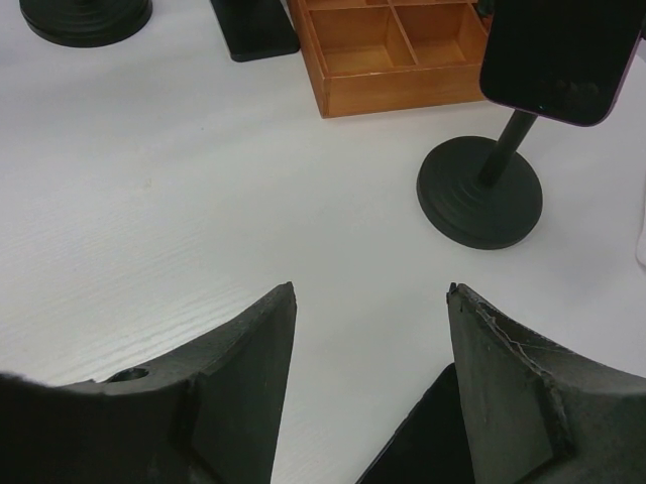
1. Is the phone seen at (564, 42) located on the left relative to the gripper in this image? Yes or no?
No
2. Distance from the jaw tips to the phone seen at (564, 42) along the approach axis, in millimetres? Just the number.
125
